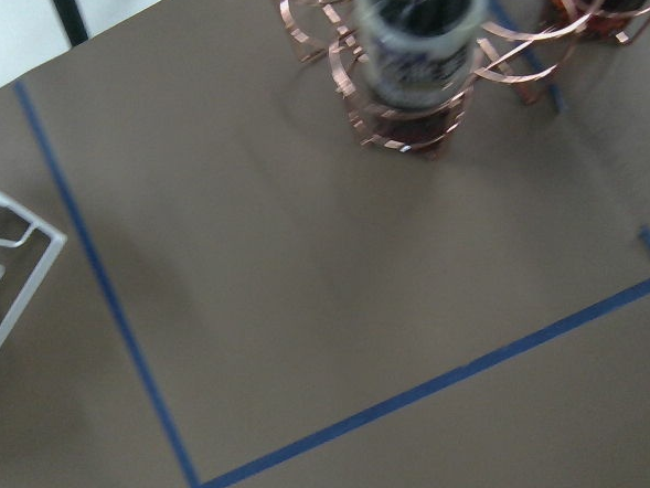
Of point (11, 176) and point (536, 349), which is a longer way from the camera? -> point (11, 176)
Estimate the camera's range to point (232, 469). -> roughly 40.0 cm
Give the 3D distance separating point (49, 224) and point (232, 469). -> roughly 26.6 cm
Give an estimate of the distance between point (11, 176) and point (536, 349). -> roughly 47.4 cm
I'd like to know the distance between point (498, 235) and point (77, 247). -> roughly 35.4 cm
